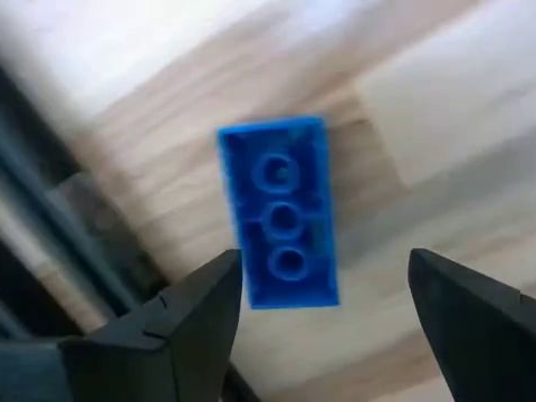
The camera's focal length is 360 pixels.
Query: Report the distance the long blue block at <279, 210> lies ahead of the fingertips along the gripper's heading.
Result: That'd be 2.1 cm.
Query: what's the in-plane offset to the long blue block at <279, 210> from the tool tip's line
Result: Adjust 1.4 cm to the left and 1.0 cm up.
